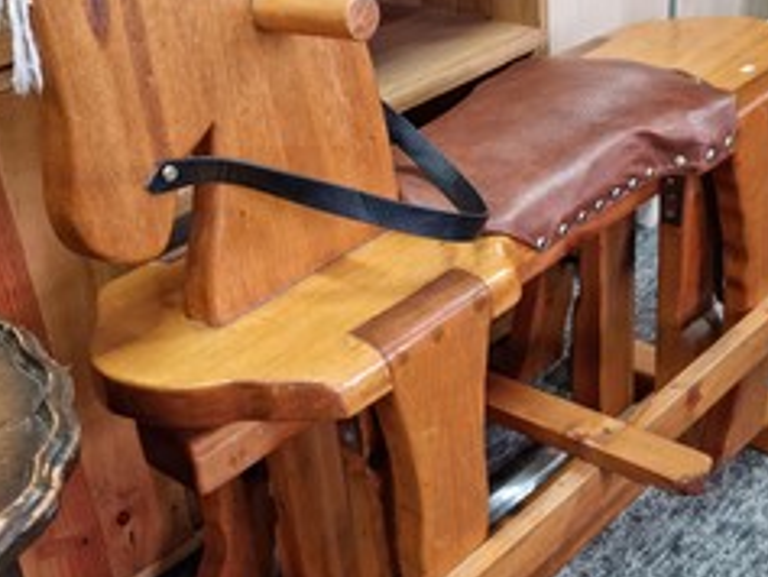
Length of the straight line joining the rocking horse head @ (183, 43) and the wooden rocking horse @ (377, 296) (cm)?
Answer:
28.0 cm
